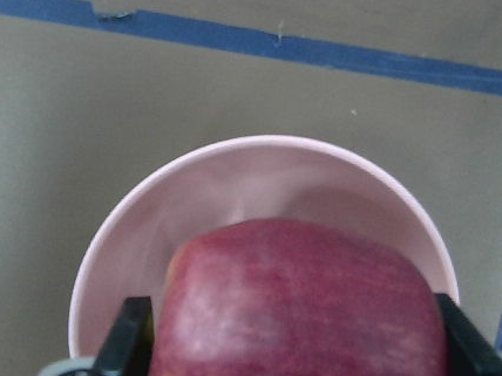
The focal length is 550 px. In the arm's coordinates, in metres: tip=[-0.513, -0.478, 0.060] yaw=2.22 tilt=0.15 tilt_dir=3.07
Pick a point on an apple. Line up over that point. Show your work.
Apple: at (299, 363)
Going straight down, the gripper lands at: (284, 323)
Offset right in the image: about -0.005 m, after correcting for the viewing angle (in raw pixels, the point is right of the landing spot)
Offset up in the image: about 0.009 m, after correcting for the viewing angle (in raw pixels, the point is below the landing spot)
Image right, in the arm's axes = (cos(yaw), sin(yaw)) = (cos(2.22), sin(2.22)) = (-0.605, 0.797)
Image up, in the arm's axes = (-sin(yaw), cos(yaw)) = (-0.797, -0.605)
Move = offset right * image right + offset up * image up = -0.005 * (-0.605, 0.797) + 0.009 * (-0.797, -0.605) = (-0.004, -0.009) m
Target = tip + move = (-0.513, -0.478) + (-0.004, -0.009) = (-0.517, -0.487) m
Distance to move = sqrt((-0.004)^2 + (-0.009)^2) = 0.010 m
Already lined up (within 0.02 m)? 0.010 < 0.02, so yes
